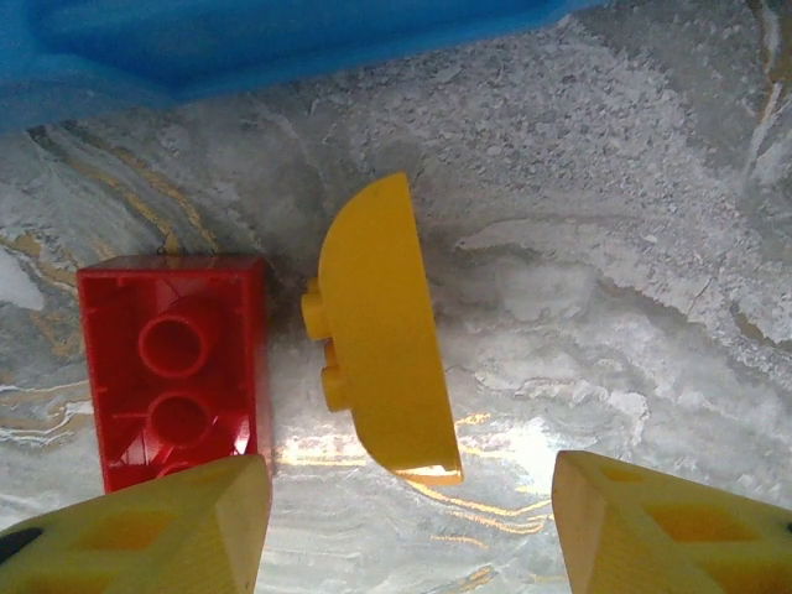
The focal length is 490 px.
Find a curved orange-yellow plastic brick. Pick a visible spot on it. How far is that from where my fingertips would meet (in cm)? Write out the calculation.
Where the fingertips would meet: pixel (408, 480), depth: about 9.3 cm
Curved orange-yellow plastic brick: pixel (366, 302), depth: about 8.9 cm
Ahead = object depth - fingertip depth = 8.9 - 9.3 = -0.4 cm
Right of the fingertips: about -0.8 cm
Down from the fingertips: about -3.4 cm
Distance = sqrt(ahead^2 + right^2 + down^2) = sqrt((-0.4)^2 + (-0.8)^2 + (-3.4)^2) = 3.5 cm
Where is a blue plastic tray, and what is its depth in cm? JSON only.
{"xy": [78, 58], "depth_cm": 5.7}
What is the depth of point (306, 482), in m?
0.131
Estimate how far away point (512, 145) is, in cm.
11.7
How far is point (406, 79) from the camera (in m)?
0.110
